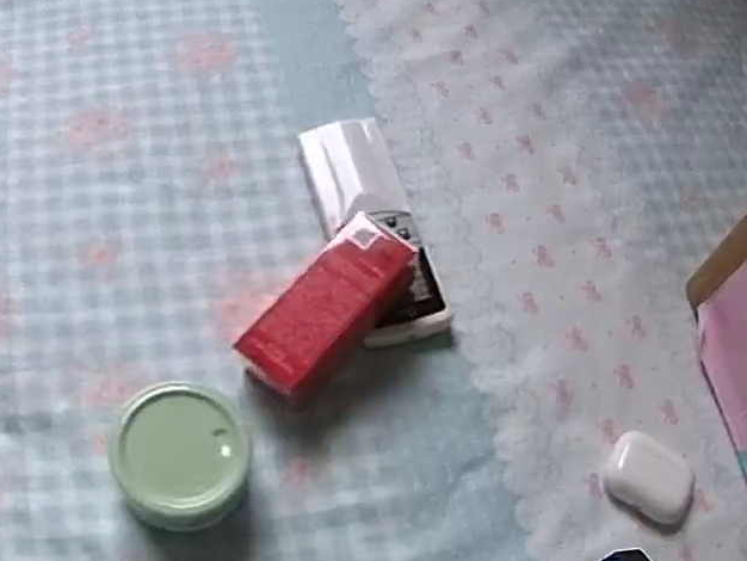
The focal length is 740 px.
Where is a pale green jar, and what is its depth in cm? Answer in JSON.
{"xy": [181, 456], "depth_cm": 35.0}
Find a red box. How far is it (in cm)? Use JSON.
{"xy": [325, 307], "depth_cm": 38.6}
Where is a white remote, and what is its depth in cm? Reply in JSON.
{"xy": [350, 168], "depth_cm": 46.2}
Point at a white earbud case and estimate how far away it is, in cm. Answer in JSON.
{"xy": [647, 476], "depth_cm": 38.9}
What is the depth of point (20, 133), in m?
0.474
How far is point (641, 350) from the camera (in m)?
0.441
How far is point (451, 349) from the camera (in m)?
0.432
